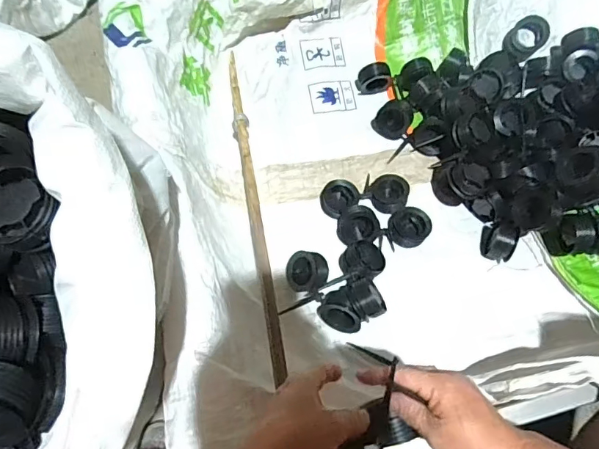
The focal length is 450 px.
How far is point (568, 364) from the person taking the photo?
48.8 cm

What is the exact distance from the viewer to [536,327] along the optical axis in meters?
0.632

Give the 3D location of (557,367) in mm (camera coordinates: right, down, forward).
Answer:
(281, 156, 493)

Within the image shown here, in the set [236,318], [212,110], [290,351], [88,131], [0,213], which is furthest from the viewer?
[212,110]

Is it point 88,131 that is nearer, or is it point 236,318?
point 88,131

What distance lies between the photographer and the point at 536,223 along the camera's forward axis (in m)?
0.672

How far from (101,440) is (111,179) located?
0.527 feet

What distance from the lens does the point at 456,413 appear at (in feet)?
1.180

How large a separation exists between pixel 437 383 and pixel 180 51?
25.32 inches

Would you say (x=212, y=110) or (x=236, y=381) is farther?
(x=212, y=110)

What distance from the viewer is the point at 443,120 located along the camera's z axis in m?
0.759

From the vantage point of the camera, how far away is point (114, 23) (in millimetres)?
658

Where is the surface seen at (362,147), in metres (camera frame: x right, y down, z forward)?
(0.111, -0.137, 0.800)

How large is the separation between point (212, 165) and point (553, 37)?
0.647m

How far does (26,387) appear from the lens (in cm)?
31.3

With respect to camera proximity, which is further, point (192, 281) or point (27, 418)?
point (192, 281)

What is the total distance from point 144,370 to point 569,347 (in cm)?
53.2

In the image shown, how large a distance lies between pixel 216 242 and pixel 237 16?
444 millimetres

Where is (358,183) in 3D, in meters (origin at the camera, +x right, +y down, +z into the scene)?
(0.098, -0.068, 0.751)

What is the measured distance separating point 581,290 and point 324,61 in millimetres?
578

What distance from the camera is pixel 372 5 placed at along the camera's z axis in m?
0.867

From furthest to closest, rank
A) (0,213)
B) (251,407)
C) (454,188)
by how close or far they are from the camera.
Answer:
(454,188) → (251,407) → (0,213)

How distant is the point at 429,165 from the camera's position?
0.774 metres
